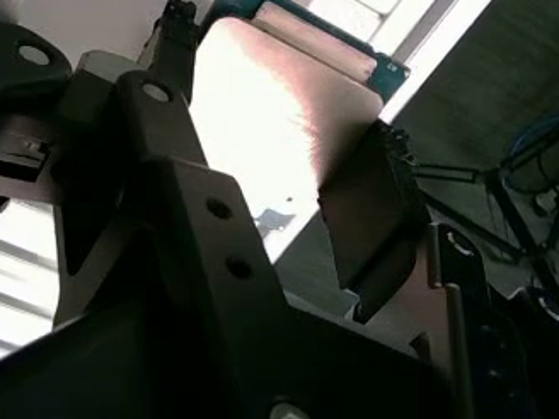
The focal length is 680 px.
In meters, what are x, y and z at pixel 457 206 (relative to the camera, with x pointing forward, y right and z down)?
(1.366, 0.348, -0.007)

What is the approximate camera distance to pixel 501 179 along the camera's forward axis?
1284 millimetres

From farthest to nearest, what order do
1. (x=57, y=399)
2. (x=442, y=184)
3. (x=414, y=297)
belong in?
(x=442, y=184) → (x=414, y=297) → (x=57, y=399)

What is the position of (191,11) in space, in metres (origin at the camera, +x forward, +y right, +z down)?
(0.139, -0.018, -0.042)

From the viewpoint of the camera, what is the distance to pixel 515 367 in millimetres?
93

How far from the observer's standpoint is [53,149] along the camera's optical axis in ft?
0.330

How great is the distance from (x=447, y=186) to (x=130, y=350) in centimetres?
130.7

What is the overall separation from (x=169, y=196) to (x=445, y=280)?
4.7 cm

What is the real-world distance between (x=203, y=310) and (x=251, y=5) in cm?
7.6

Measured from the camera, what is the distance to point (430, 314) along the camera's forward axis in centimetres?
10.3

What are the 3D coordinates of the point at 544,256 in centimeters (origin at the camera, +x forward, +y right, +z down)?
(109.9, 41.2, 7.1)

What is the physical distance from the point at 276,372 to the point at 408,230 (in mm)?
64

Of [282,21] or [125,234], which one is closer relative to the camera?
[125,234]

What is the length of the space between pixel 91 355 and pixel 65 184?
0.042m

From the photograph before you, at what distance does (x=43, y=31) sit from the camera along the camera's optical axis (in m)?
0.290

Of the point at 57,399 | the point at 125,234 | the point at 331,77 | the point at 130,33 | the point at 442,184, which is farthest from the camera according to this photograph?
the point at 442,184

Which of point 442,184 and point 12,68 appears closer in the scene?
point 12,68

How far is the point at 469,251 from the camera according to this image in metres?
0.121

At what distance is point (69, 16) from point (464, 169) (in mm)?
1106

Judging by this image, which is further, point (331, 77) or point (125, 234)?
point (331, 77)

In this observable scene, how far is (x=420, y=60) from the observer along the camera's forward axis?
1.057 ft

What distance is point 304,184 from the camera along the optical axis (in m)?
0.156

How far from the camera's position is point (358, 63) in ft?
0.456
